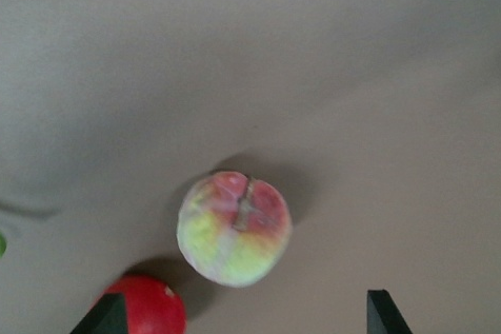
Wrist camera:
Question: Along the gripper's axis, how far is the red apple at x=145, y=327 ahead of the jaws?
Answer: 12 cm

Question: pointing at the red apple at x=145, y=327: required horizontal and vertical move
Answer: Left by 8 cm, down by 8 cm

